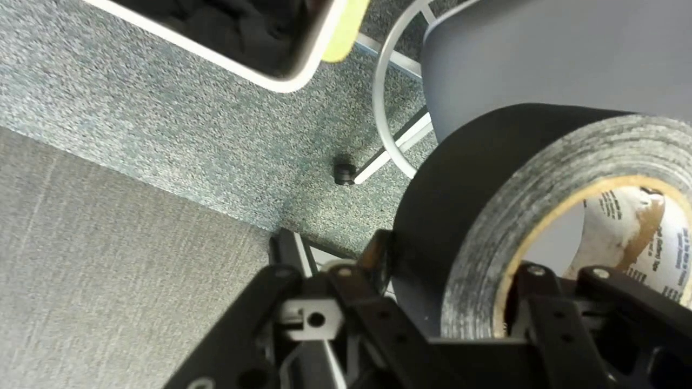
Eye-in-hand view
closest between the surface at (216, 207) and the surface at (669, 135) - The surface at (669, 135).
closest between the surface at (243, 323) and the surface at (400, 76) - The surface at (243, 323).
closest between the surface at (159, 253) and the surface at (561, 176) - The surface at (561, 176).
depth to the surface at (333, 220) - 123.6 cm.
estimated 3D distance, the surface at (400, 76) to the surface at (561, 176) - 107.9 cm.
